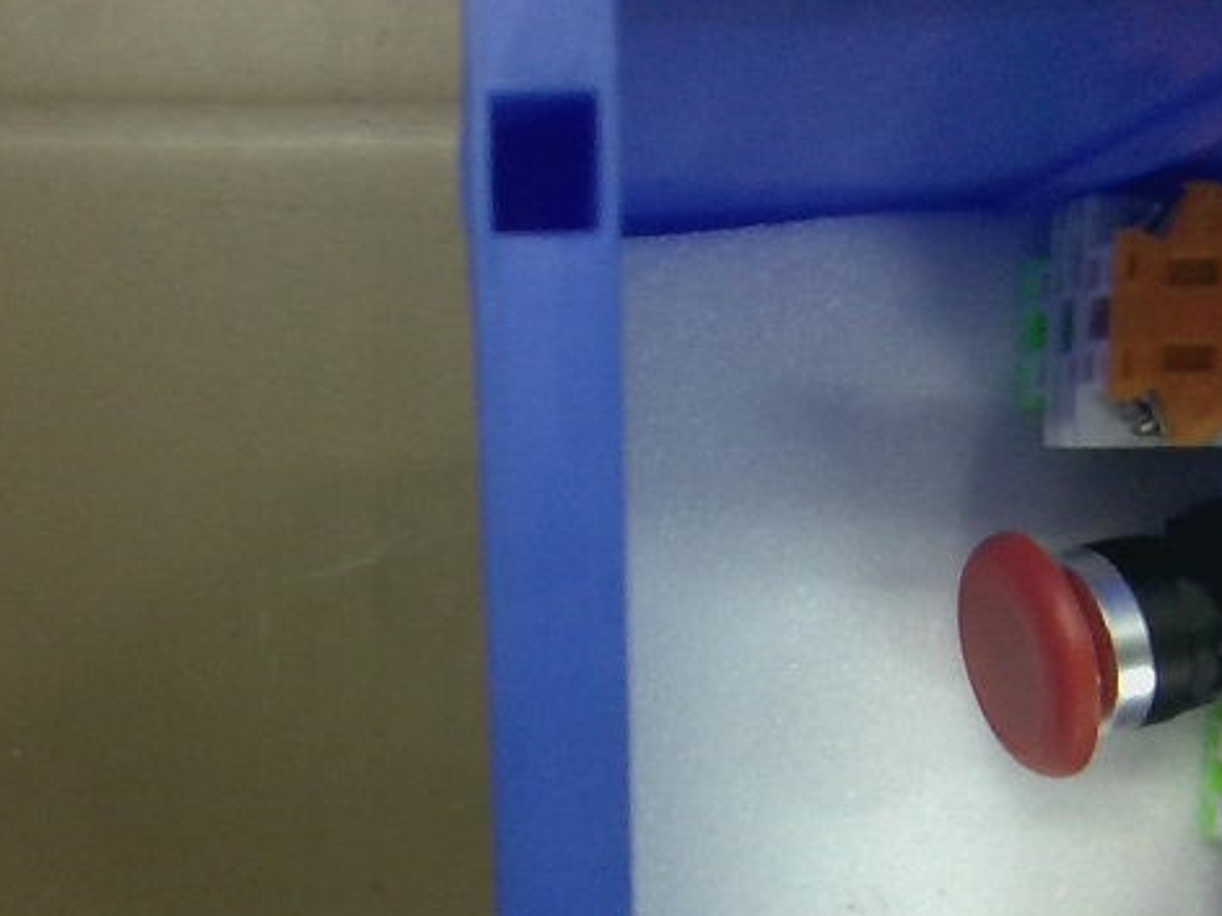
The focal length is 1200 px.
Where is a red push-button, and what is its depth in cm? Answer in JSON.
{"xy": [1044, 652], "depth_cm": 23.8}
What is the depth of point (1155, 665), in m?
0.23
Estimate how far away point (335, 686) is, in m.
0.32
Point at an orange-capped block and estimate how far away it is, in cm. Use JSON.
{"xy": [1171, 320], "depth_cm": 23.6}
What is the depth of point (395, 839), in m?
0.33
